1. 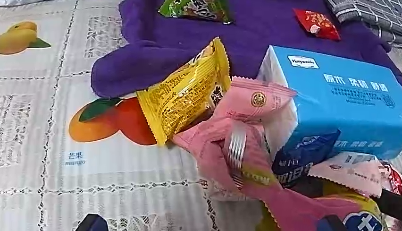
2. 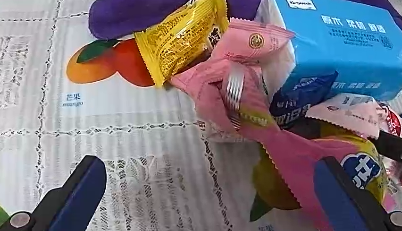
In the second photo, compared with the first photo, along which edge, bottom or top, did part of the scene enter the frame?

bottom

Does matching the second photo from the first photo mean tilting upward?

no

